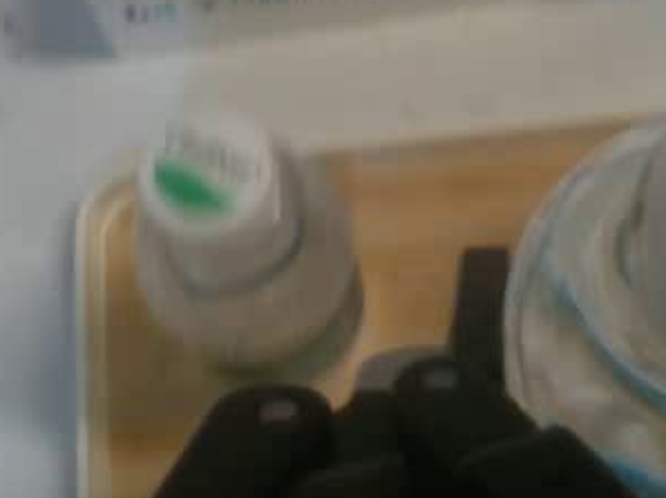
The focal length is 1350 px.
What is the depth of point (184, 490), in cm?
11.7
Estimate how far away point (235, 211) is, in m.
0.309
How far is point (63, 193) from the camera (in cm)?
50.2
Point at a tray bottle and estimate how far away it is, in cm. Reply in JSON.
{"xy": [220, 231], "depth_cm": 30.8}
